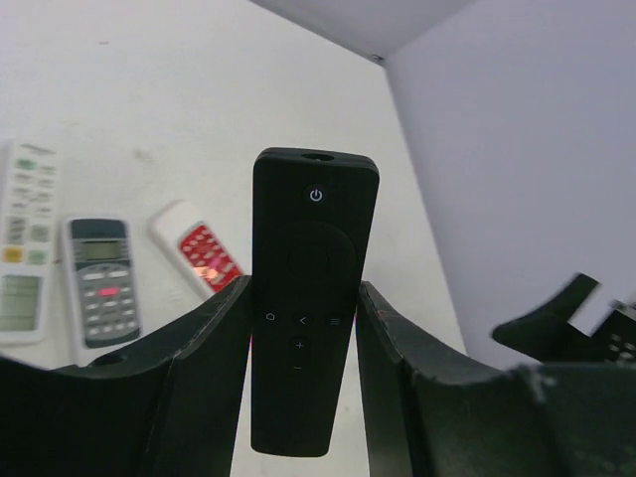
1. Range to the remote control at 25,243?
Along the camera's viewing axis, the remote control at 25,243 is 0.274 m out.
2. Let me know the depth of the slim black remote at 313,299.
From where the picture was taken, the slim black remote at 313,299 is about 0.145 m away.
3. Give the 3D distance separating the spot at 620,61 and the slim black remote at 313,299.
Straight-line distance, the spot at 620,61 to the slim black remote at 313,299: 0.783 m.
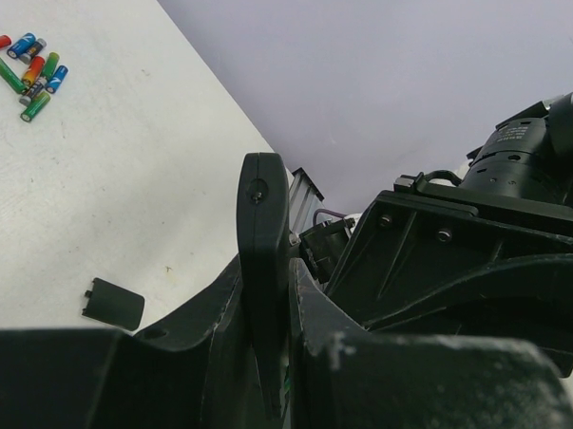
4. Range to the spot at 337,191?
Along the camera's viewing axis, the spot at 337,191 is 0.859 m out.
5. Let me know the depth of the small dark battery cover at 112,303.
From where the picture was taken, the small dark battery cover at 112,303 is about 0.360 m away.
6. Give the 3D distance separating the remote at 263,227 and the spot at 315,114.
Straight-line distance, the remote at 263,227 to the spot at 315,114: 0.713 m.
